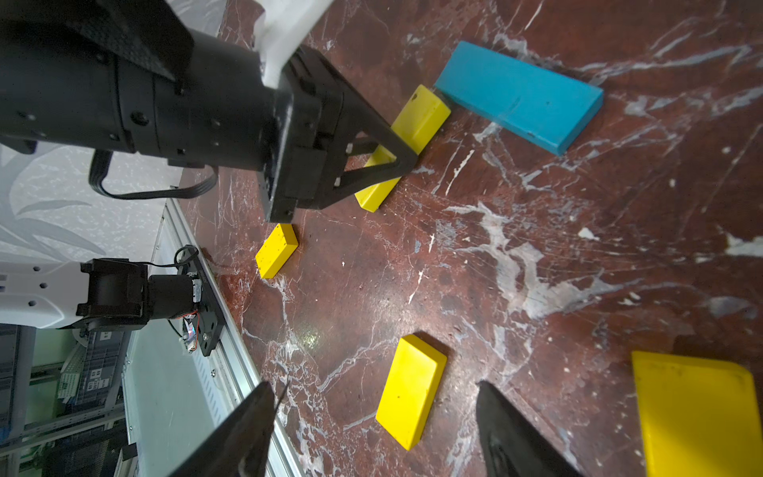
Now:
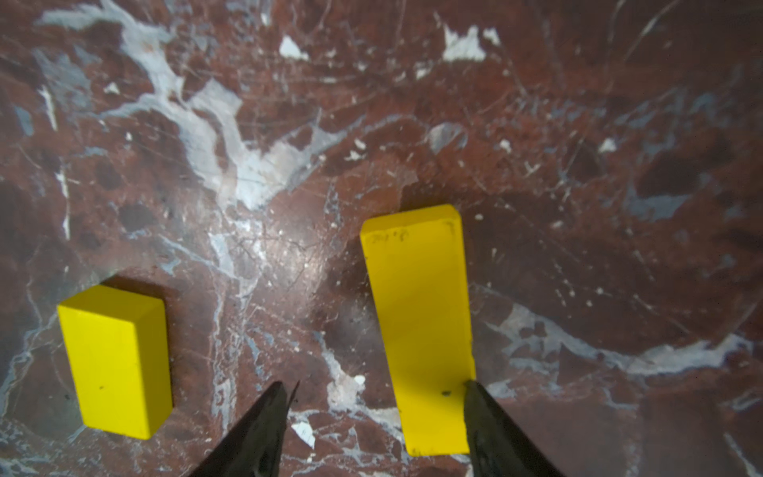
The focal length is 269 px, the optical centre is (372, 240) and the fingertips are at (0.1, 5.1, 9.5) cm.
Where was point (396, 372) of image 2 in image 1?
out of view
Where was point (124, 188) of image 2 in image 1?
[451, 286]
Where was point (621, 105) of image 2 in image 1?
out of view
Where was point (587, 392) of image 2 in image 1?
out of view
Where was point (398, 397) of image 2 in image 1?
out of view
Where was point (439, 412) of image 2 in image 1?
out of view
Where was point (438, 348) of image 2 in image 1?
out of view
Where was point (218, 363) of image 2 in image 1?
[467, 420]
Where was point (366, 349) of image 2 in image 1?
[615, 470]
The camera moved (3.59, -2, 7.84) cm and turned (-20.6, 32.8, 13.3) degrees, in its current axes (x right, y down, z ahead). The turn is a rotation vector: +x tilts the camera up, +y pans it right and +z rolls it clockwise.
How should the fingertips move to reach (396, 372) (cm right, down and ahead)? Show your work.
In image 1: out of view, so can't triangulate
Depth ≈ 9.7 cm
Right of the camera ≈ 0.9 cm
Down from the camera ≈ 4.4 cm
From the fingertips = (right, down, depth) − fingertips = (0.9, 4.4, 9.7) − (0.1, 5.1, 9.5) = (0.8, -0.7, 0.2) cm
Would closing now pinch that exact spot? yes
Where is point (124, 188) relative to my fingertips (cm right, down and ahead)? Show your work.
In image 1: (451, 286)
Lens distortion: small
With the camera's turn undone = (451, 286) rotated by (20.6, -32.8, -13.3) degrees = (289, 185)
Shift in x = 289 − 124 = 165 px
Pixels from centre = 289 − 372 = -83 px
Depth = (focal length × move right − pixels from centre × move ahead) / shift = (269 × 3.59 − (-83) × 7.84) / 165 = (965.71 − (-650.72)) / 165 = 1616.43 / 165 = 9.8 cm
Right of the camera = (x − centre x) × depth / focal length = (124 − 372) × 9.8 / 269 = -9.0 cm
Down from the camera = (y − centre y) × depth / focal length = (188 − 240) × 9.8 / 269 = -1.9 cm
From the fingertips = (right, down, depth) − fingertips = (-9.0, -1.9, 9.8) − (0.1, 5.1, 9.5) = (-9.1, -7.0, 0.3) cm
Would closing now pinch that exact spot? no
